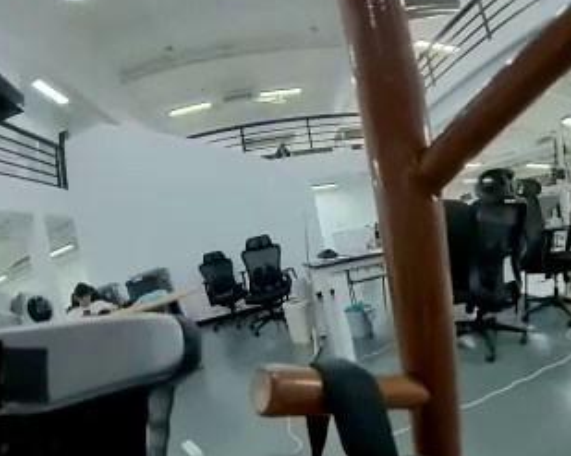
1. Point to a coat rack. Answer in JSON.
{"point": [392, 167]}
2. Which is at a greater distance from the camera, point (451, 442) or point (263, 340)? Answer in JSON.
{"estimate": "point (263, 340)"}
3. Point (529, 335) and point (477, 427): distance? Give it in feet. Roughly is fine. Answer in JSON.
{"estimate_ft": 4}
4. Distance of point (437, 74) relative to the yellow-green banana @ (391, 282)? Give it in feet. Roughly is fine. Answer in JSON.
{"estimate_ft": null}
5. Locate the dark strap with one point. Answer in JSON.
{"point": [361, 440]}
